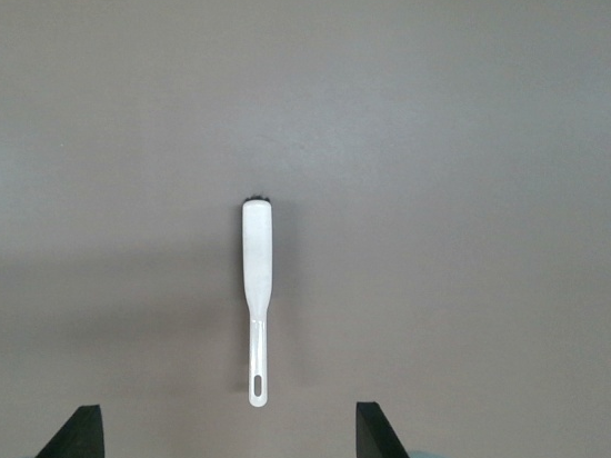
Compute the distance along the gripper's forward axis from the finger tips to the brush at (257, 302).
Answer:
418 millimeters.
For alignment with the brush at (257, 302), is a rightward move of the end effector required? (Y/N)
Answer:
Y.
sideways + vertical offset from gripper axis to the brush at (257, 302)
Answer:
Right: 13 millimeters and down: 55 millimeters.
